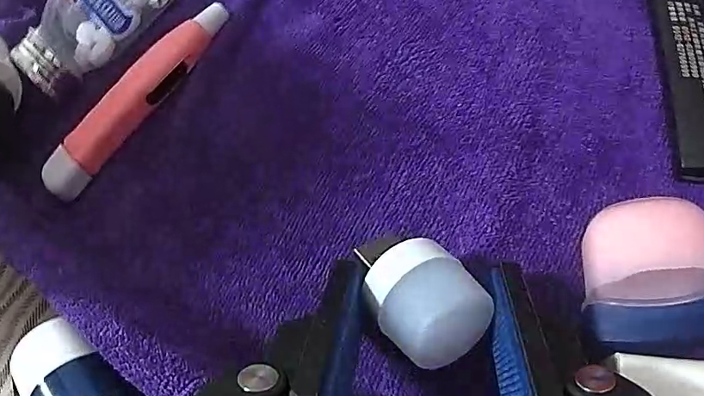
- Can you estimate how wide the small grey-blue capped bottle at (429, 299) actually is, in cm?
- Around 2.8 cm across.
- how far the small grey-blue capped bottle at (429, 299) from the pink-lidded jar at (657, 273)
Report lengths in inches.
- Approximately 2.0 in.
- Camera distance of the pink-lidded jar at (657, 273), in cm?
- Depth: 10.6 cm.
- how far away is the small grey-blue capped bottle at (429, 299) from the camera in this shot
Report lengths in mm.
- Approximately 104 mm.
